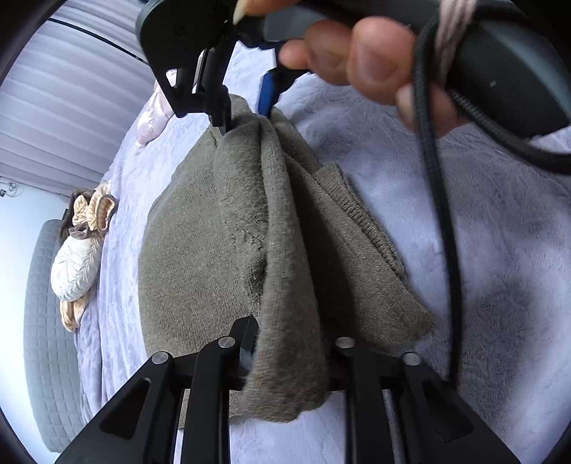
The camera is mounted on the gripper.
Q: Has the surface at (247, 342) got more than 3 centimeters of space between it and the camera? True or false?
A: True.
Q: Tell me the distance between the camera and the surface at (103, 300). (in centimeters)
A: 52.4 centimeters.
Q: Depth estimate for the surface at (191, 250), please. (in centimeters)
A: 15.1 centimeters.
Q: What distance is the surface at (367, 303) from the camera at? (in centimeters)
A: 9.7 centimeters.
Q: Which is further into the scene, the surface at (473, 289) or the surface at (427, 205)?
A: The surface at (427, 205).
